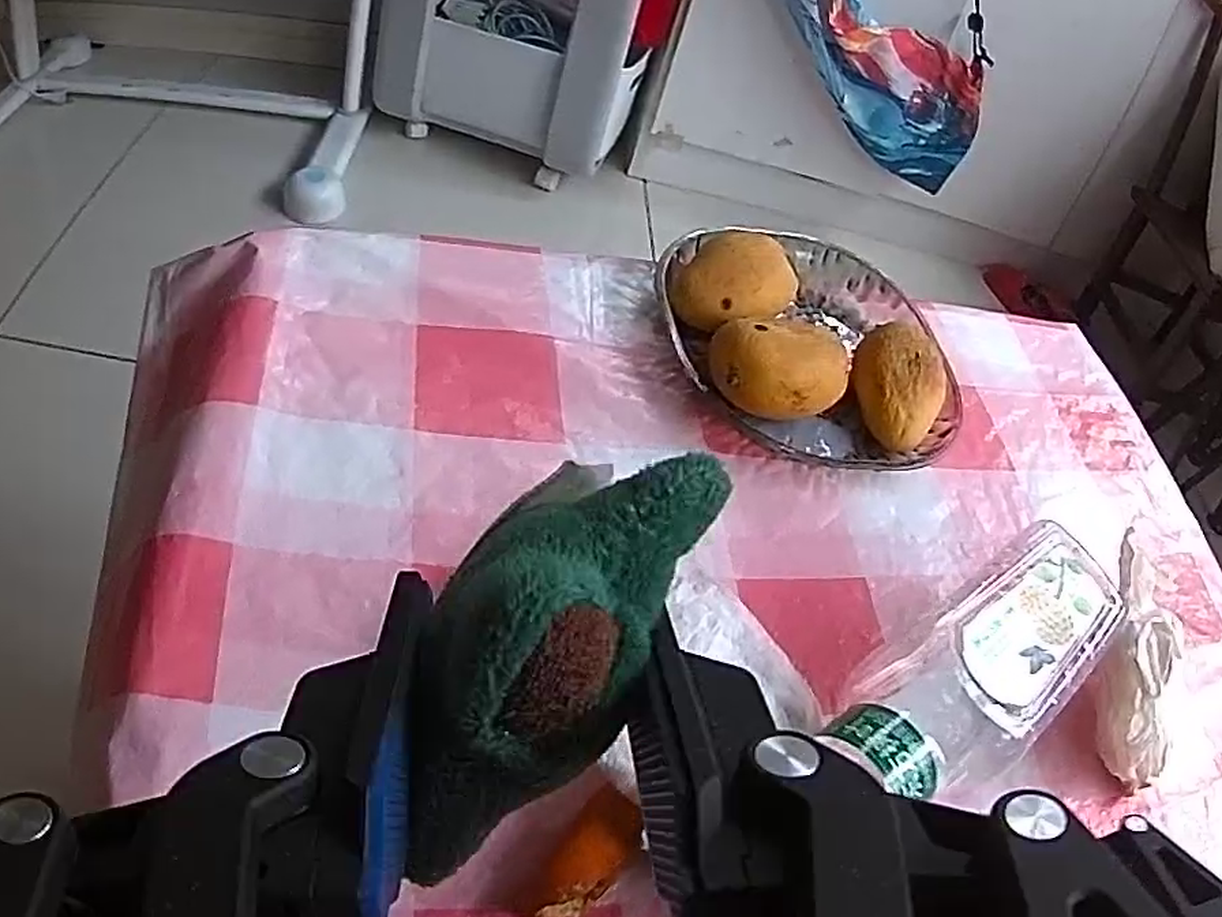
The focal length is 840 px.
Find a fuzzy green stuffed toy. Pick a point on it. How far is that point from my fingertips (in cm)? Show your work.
Where the fingertips would meet: at (514, 605), depth ≈ 13.1 cm
Fuzzy green stuffed toy: at (539, 628), depth ≈ 9.1 cm
Forward = object depth - fingertip depth = 9.1 - 13.1 = -4.0 cm
Right of the fingertips ≈ 0.3 cm
Down from the fingertips ≈ -0.8 cm
Distance = √(forward² + right² + down²) = √((-4.0)² + 0.3² + (-0.8)²) = 4.1 cm
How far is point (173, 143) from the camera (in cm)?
118.6
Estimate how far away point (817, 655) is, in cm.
27.3
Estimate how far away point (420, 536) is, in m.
0.276
